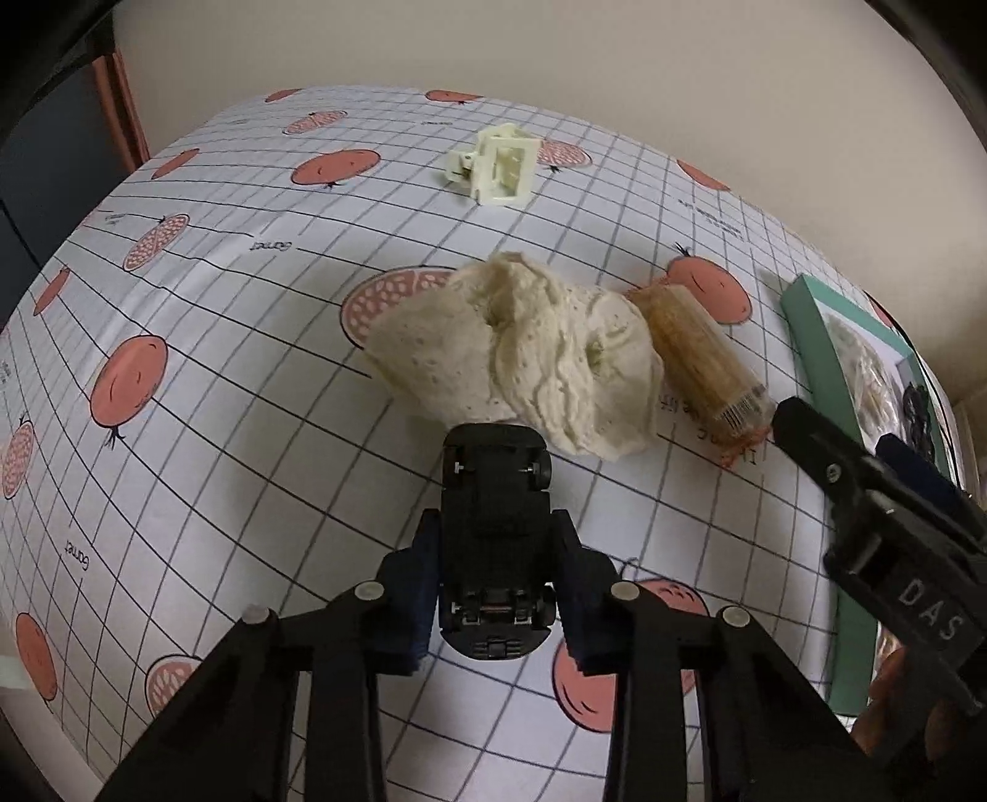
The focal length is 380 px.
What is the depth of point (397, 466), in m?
0.138
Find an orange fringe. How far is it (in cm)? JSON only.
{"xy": [704, 364], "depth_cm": 14.4}
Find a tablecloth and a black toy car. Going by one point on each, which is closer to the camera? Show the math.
Tablecloth: pixel (216, 346), depth ~ 15.0 cm
Black toy car: pixel (494, 525), depth ~ 10.2 cm
Depths: 10.2 < 15.0
Closer to the camera: black toy car
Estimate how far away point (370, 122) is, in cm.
26.5
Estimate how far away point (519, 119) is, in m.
0.284
